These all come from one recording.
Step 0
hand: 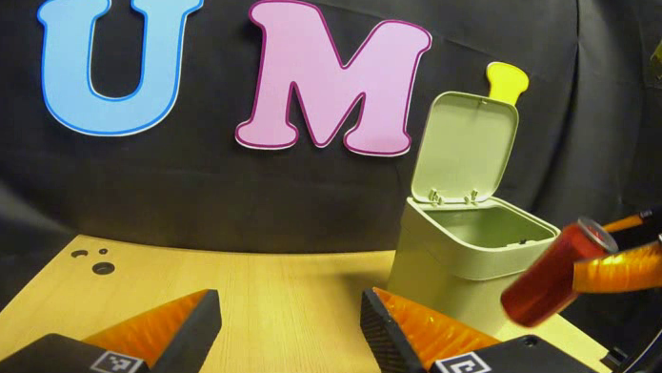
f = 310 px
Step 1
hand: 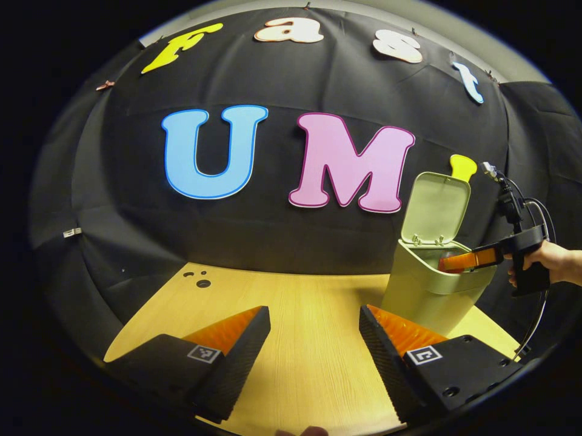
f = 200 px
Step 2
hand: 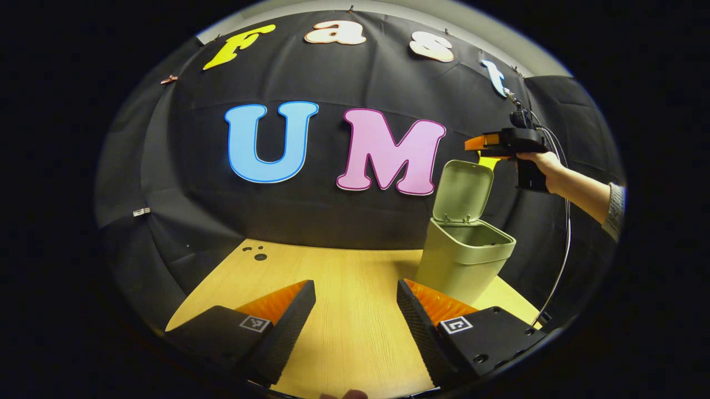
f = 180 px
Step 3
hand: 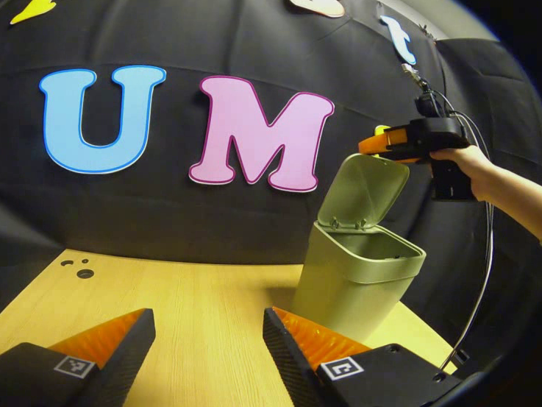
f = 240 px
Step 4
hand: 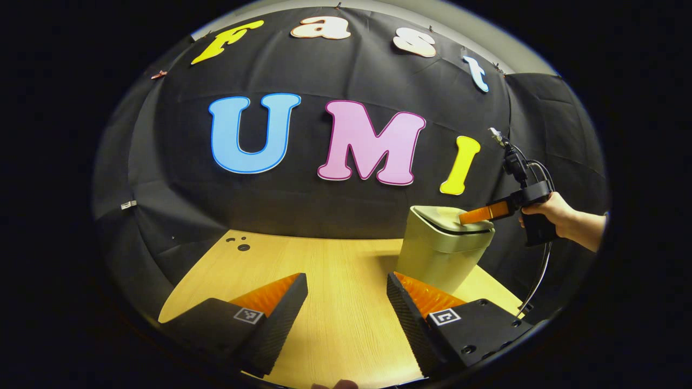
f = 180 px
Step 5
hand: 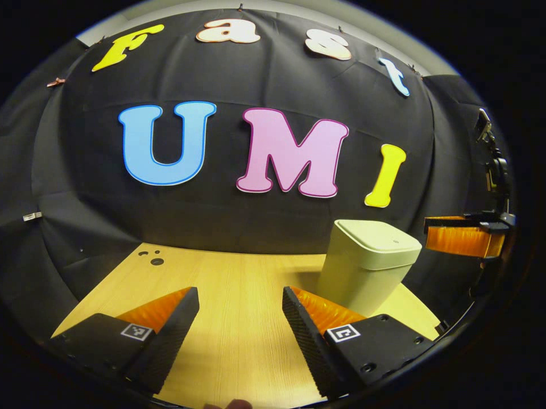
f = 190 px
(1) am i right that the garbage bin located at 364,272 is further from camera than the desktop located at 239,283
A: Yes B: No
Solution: B
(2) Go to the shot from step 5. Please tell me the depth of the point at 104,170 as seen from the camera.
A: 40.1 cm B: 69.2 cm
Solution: A
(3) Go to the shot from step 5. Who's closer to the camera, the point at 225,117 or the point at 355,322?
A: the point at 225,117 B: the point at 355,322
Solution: B
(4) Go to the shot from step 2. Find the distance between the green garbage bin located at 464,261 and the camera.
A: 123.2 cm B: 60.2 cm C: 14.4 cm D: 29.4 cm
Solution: D
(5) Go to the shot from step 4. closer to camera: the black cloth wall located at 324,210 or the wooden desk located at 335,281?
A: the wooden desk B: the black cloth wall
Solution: A
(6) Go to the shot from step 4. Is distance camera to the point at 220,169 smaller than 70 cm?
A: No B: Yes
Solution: B
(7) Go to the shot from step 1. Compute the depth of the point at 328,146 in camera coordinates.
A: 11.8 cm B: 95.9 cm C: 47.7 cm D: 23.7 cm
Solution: C
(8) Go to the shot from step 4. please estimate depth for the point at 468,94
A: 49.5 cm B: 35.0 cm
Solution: A
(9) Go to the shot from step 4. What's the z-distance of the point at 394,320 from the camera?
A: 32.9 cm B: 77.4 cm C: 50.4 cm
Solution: A
